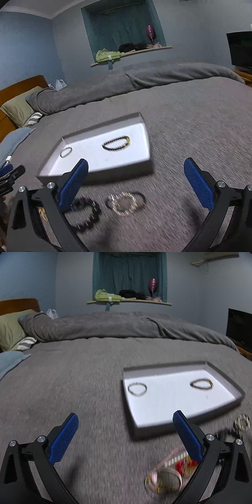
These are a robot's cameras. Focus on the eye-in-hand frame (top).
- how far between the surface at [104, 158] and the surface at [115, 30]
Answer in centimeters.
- About 301.6 centimeters apart.
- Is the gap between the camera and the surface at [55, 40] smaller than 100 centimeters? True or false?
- false
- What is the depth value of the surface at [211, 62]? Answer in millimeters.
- The camera is 1554 millimeters from the surface at [211, 62].
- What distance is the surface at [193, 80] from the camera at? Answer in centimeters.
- Close to 60.6 centimeters.
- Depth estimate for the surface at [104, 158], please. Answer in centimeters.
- About 26.8 centimeters.
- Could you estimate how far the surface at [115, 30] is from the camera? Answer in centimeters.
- Roughly 216.3 centimeters.
